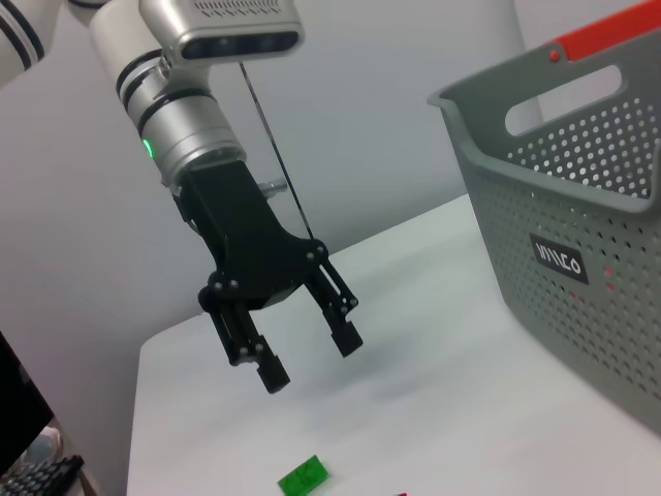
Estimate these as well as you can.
I'd like the distance from the camera to point column 542, row 424. [cm]
Answer: approx. 39.5cm
From the camera, how far is point column 449, row 312, in cm?
Answer: approx. 55.9cm
Camera-wise, point column 215, row 30 or point column 27, row 341, which is closer?
Answer: point column 215, row 30
How far off is point column 517, row 473 from whoever took this picture, in cm?
Answer: approx. 36.5cm
Taking 56cm as the threshold, is point column 565, row 109 beyond it from the camera? (yes/no)
Answer: yes
How far would I have to move to get from point column 112, row 205 to point column 215, row 30 in a straight line, in cm?
Answer: approx. 43.2cm
